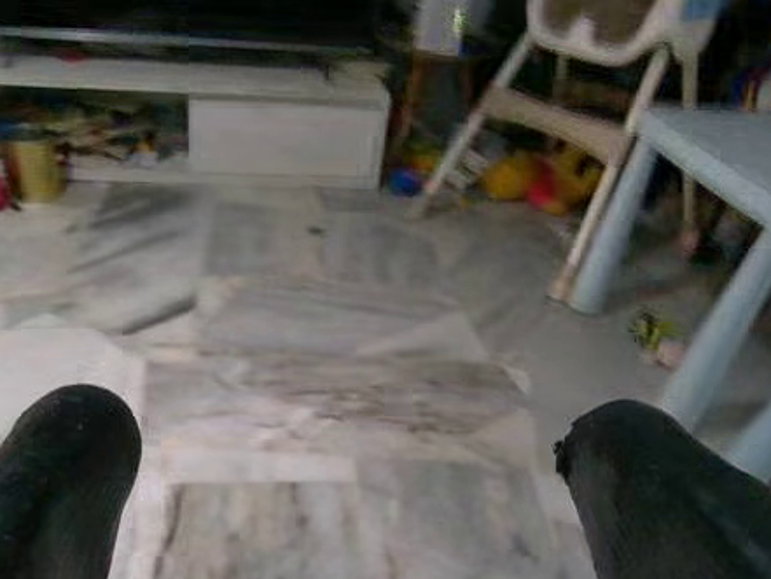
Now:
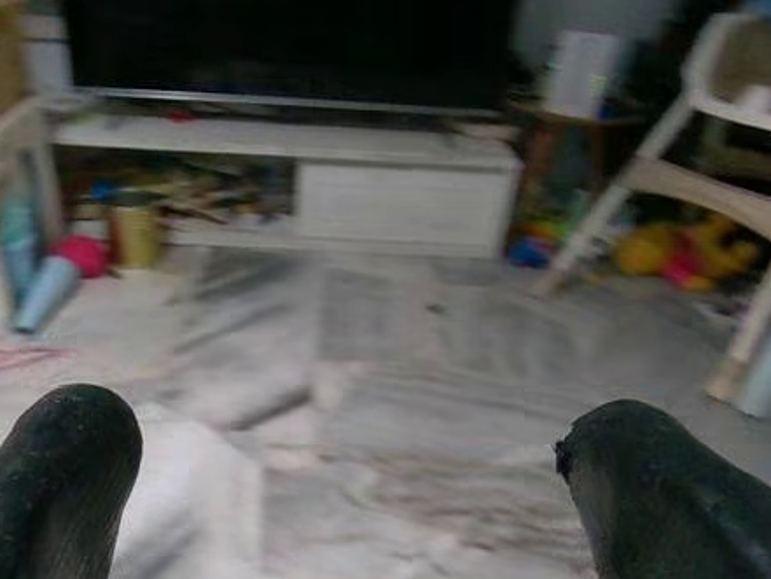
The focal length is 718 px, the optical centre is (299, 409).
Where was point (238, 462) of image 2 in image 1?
[123, 360]
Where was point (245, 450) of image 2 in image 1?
[130, 350]
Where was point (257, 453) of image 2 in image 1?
[142, 352]
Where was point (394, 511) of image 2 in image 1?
[259, 392]
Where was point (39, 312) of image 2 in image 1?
out of view
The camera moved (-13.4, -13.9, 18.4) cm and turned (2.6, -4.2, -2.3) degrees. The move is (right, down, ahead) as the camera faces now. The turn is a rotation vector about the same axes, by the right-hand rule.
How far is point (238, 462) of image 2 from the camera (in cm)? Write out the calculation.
In image 1: (123, 360)
Lens distortion: small
Corrected for the turn = (123, 360) rotated by (-2.6, 4.2, 2.3) degrees = (180, 387)
Disparity in y = 387 - 462 = -75 px
Pixels from centre = 387 - 409 = -22 px
Depth = (focal length * move down - pixels from centre * move ahead) / disparity = (718 * (-13.9) - (-22) * 18.4) / (-75) = (-9980.2 - (-404.8)) / (-75) = -9575.4 / (-75) = 127.7 cm
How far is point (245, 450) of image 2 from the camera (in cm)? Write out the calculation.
In image 1: (130, 350)
Lens distortion: small
Corrected for the turn = (130, 350) rotated by (-2.6, 4.2, 2.3) degrees = (187, 378)
Disparity in y = 378 - 450 = -72 px
Pixels from centre = 378 - 409 = -31 px
Depth = (focal length * move down - pixels from centre * move ahead) / disparity = (718 * (-13.9) - (-31) * 18.4) / (-72) = (-9980.2 - (-570.4)) / (-72) = -9409.8 / (-72) = 130.7 cm
